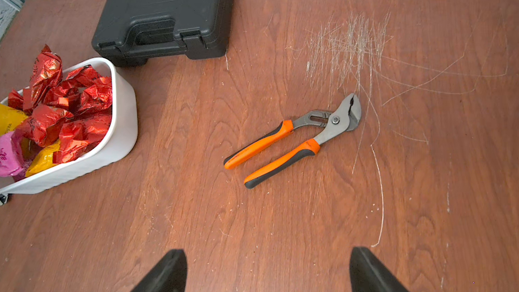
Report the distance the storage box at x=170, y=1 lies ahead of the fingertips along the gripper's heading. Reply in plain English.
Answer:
The gripper's remaining advance to be level with the storage box at x=170, y=1 is 37.1 cm.
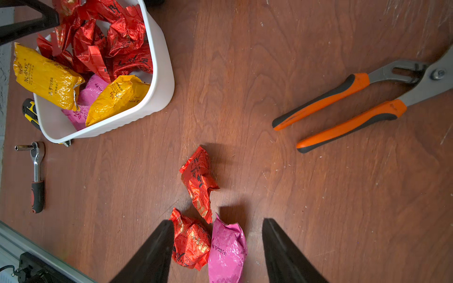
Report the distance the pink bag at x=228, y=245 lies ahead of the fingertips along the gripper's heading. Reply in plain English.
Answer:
The gripper's remaining advance to be level with the pink bag at x=228, y=245 is 5.6 cm.
